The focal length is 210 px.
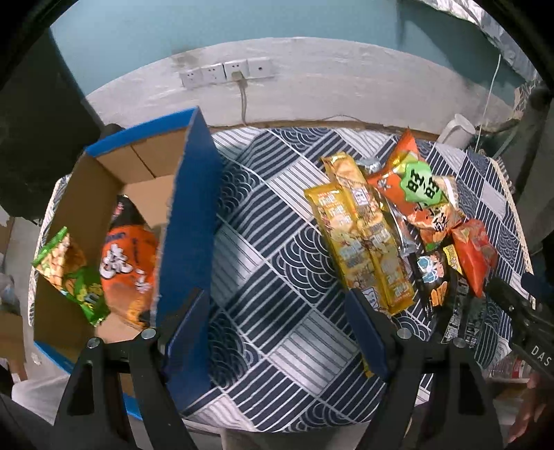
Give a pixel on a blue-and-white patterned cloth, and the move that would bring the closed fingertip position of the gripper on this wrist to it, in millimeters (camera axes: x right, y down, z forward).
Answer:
(277, 215), offset (2, -57, 125)

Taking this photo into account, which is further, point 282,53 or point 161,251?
point 282,53

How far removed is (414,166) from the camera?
0.629 feet

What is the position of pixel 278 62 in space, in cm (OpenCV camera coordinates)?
(0.9, -59.3, 55.8)

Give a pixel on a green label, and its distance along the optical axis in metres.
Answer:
(415, 183), 0.196 metres

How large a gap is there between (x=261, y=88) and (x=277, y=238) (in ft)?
2.289

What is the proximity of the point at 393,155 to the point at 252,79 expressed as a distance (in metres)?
0.675

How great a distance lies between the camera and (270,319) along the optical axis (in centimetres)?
20.9

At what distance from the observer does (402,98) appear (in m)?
0.631

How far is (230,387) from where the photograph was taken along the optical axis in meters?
0.183

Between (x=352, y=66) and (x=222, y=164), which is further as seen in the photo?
(x=352, y=66)

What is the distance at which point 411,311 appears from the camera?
0.710 ft

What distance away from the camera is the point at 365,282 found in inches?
7.96

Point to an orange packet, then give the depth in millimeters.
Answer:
(127, 266), 181 millimeters

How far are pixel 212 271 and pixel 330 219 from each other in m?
0.150

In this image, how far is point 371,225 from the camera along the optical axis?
232mm

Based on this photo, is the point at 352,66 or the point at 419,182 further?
the point at 352,66

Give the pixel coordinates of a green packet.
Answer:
(72, 277)

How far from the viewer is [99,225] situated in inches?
10.49

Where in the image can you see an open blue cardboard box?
(194, 193)

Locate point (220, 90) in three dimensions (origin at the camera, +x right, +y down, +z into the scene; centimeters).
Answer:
(-21.1, -55.1, 66.1)

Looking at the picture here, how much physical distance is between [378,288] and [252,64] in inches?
30.19
